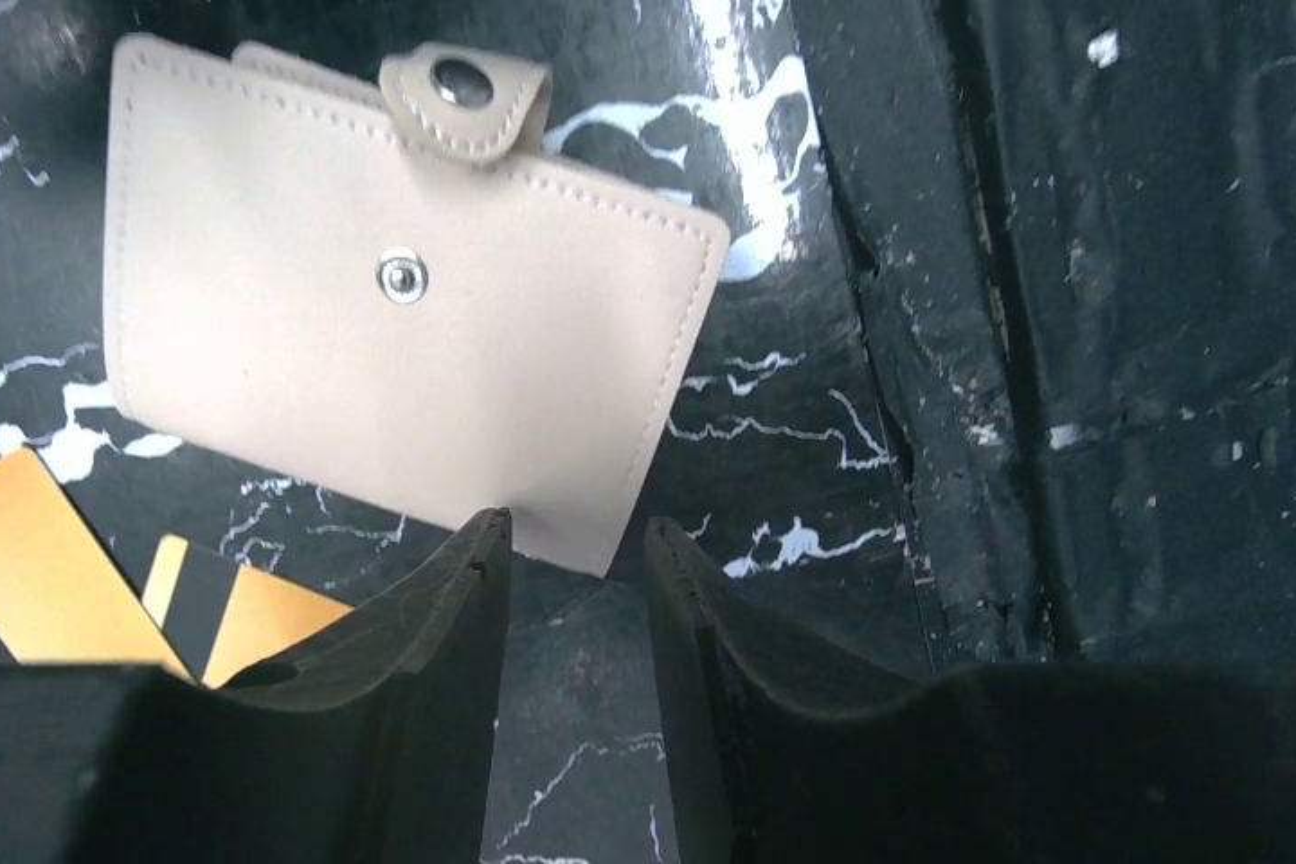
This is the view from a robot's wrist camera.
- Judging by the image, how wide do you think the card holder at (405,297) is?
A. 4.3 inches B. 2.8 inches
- A
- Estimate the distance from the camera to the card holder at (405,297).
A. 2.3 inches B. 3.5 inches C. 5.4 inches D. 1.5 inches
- C
